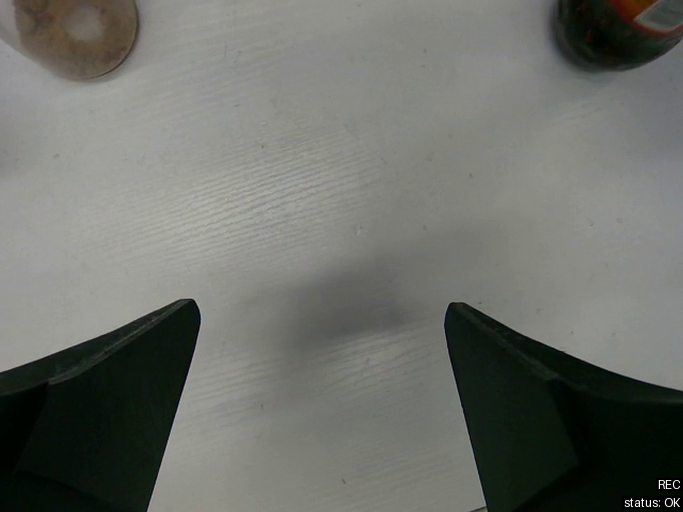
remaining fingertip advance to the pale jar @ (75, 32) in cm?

13.8 centimeters

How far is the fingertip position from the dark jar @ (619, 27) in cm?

19.8 centimeters

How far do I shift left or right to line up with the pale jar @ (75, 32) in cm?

12.6 centimeters left

